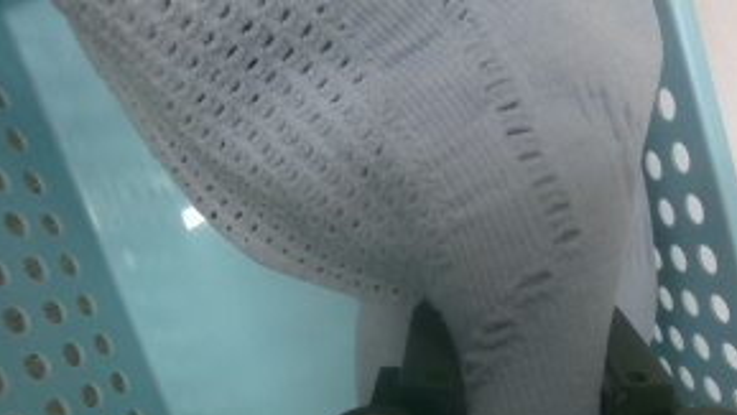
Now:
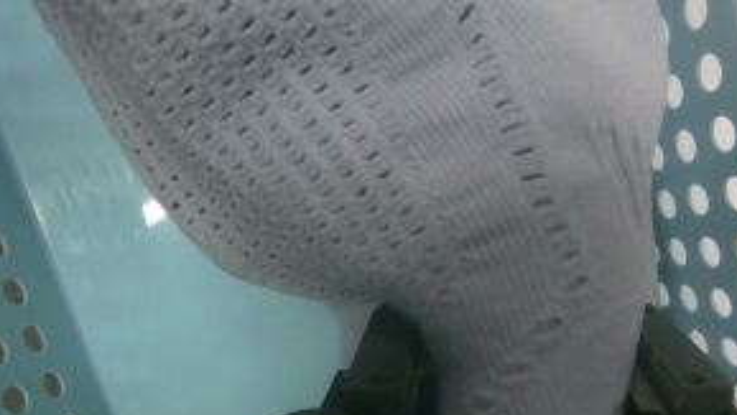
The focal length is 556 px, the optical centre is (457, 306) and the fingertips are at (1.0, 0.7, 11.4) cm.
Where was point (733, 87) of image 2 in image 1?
[683, 116]
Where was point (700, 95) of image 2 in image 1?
[660, 126]
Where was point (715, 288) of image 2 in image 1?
[684, 288]
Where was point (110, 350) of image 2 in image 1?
[162, 350]
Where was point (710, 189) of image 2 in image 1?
[674, 205]
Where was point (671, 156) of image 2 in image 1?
[644, 174]
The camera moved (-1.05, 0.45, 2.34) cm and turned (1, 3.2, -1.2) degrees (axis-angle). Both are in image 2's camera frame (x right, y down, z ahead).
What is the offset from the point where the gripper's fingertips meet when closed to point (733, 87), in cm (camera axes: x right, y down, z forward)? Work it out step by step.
Same point in image 1: (683, 116)
Lens distortion: small
With the camera's turn undone = (683, 116) rotated by (-1, -3.2, 1.2) degrees = (650, 135)
Disparity in x = 650 - 733 = -83 px
Pixels from centre = 650 - 457 = 193 px
Depth = (focal length * move right - pixels from centre * move ahead) / disparity = (556 * (-1.05) - 193 * 2.34) / (-83) = (-583.8 - 451.62) / (-83) = -1035.42 / (-83) = 12.5 cm
Right of the camera = (x - centre x) * depth / focal length = (733 - 457) * 12.5 / 556 = 6.2 cm
Down from the camera = (y - centre y) * depth / focal length = (87 - 306) * 12.5 / 556 = -4.9 cm
From the fingertips = (right, down, depth) - fingertips = (6.2, -4.9, 12.5) - (1.0, 0.7, 11.4) = (5.2, -5.6, 1.1) cm
Between the fingers? no
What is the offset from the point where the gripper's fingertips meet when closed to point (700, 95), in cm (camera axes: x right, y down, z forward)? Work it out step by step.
Same point in image 1: (660, 126)
Lens distortion: small
With the camera's turn undone = (660, 126) rotated by (-1, -3.2, 1.2) degrees = (628, 144)
Disparity in x = 628 - 700 = -72 px
Pixels from centre = 628 - 457 = 171 px
Depth = (focal length * move right - pixels from centre * move ahead) / disparity = (556 * (-1.05) - 171 * 2.34) / (-72) = (-583.8 - 400.14) / (-72) = -983.94 / (-72) = 13.7 cm
Right of the camera = (x - centre x) * depth / focal length = (700 - 457) * 13.7 / 556 = 6.0 cm
Down from the camera = (y - centre y) * depth / focal length = (95 - 306) * 13.7 / 556 = -5.2 cm
From the fingertips = (right, down, depth) - fingertips = (6.0, -5.2, 13.7) - (1.0, 0.7, 11.4) = (5.0, -5.9, 2.3) cm
Between the fingers? no
